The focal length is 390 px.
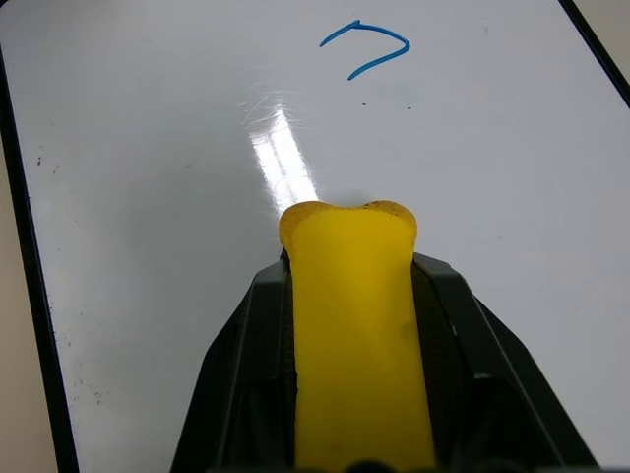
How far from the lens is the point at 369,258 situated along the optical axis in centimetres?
8.4

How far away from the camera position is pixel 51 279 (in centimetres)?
11.4

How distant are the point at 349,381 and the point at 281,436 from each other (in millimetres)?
16

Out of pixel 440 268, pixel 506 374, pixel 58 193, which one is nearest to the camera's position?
pixel 506 374

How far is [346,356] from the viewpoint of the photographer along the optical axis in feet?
0.245

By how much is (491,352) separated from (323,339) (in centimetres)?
3.1

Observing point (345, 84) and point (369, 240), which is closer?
point (369, 240)

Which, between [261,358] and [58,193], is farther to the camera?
[58,193]

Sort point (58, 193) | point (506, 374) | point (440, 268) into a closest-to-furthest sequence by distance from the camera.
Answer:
point (506, 374), point (440, 268), point (58, 193)

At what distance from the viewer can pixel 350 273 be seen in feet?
0.266

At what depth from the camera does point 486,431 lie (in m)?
0.063

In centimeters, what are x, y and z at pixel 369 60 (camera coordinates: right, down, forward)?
(2.2, -6.4, 14.1)

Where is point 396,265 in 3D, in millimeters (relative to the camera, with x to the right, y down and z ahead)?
(19, 7, 86)

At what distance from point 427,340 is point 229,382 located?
0.039 metres

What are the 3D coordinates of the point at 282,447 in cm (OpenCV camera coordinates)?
(-0.5, 3.5, 6.4)

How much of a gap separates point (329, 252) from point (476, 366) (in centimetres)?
3.6

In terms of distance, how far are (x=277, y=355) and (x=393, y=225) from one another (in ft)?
0.139

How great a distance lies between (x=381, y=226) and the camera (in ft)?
0.293

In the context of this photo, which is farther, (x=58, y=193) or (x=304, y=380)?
(x=58, y=193)

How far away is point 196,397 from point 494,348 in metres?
0.049

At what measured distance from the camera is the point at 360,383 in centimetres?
7.2

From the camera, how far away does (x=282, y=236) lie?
0.314 ft

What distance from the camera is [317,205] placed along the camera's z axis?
95 millimetres
